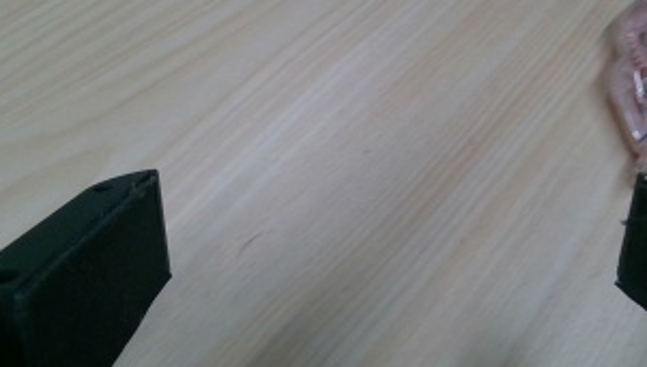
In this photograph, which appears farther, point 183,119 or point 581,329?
point 183,119

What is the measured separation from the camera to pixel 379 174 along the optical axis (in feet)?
0.493

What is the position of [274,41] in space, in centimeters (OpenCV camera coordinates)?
(-1.9, -5.5, 18.1)

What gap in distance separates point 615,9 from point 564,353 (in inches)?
5.82

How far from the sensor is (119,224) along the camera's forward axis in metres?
0.076

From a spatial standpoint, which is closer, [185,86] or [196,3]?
[185,86]

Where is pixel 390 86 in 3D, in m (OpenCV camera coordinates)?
(0.024, -0.035, 0.168)

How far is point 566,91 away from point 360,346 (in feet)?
0.389

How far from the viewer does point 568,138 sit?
156 mm

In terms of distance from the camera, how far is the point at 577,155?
5.98 inches

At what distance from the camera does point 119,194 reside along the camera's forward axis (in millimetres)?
79

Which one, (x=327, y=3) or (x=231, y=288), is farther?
(x=327, y=3)

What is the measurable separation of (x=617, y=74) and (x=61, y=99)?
0.664 feet

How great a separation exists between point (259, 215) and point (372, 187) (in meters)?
0.036

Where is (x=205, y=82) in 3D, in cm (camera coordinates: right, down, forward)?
(-4.3, -3.7, 17.1)

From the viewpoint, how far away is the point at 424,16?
186 mm

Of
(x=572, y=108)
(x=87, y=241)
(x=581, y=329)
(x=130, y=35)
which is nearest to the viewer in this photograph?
(x=87, y=241)

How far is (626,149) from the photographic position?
15.3 centimetres

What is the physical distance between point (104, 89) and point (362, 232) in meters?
0.107

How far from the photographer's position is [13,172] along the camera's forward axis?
154mm

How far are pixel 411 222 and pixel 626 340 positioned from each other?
0.066 meters

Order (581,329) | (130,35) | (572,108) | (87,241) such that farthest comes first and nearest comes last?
(130,35), (572,108), (581,329), (87,241)

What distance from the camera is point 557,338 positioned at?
12.4 centimetres
